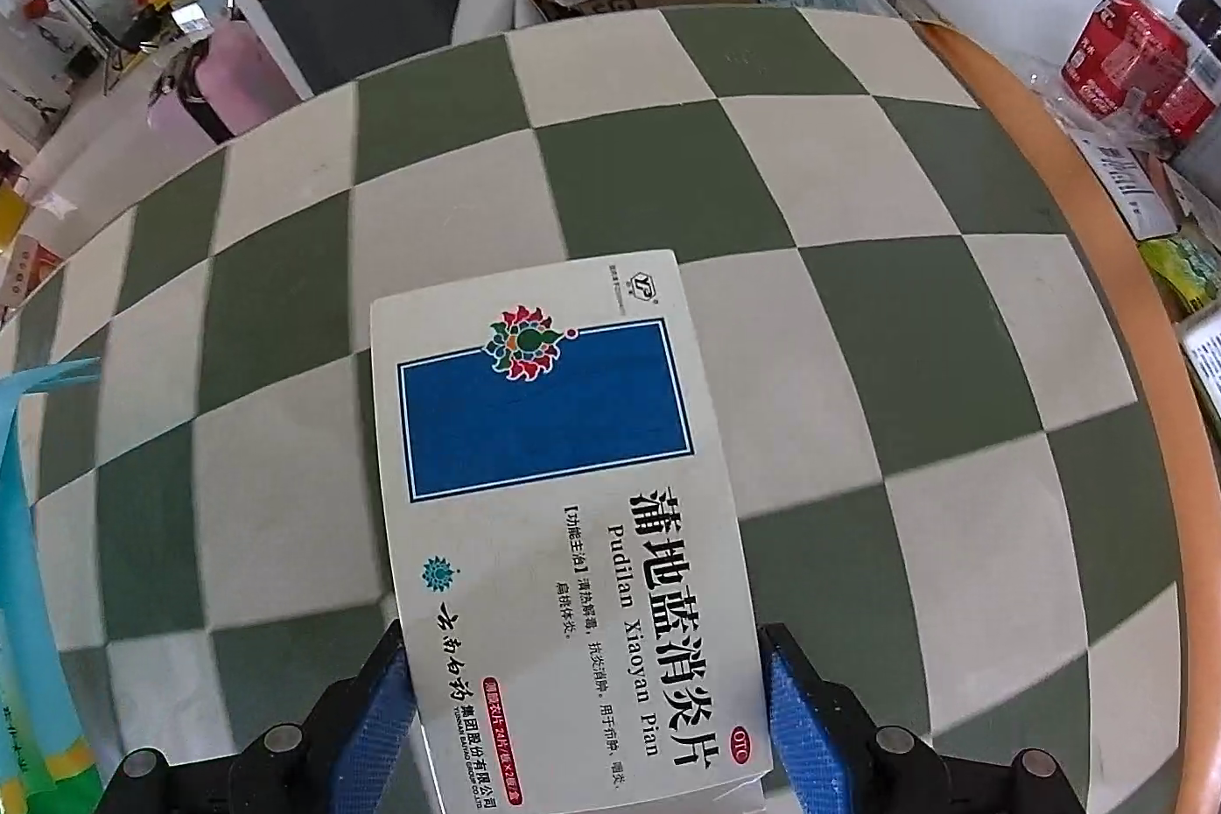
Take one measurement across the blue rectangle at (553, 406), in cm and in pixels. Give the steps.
Actual span ≈ 5.9 cm
Opposite edges: (403, 433), (678, 384)
Apparent span = √((678 − 403)² + (433 − 384)²) = 279 px
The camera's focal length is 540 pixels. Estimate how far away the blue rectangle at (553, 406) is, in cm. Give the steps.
Distance from the camera = focal length × actual span ÷ apparent span = 540 × 5.9 ÷ 279 = 11.4 cm
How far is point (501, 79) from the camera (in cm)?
18.2
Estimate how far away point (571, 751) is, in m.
0.095
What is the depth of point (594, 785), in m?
0.093
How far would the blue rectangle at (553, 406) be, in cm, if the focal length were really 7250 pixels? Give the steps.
Distance from the camera = focal length × actual span ÷ apparent span = 7250 × 5.9 ÷ 279 = 153.3 cm
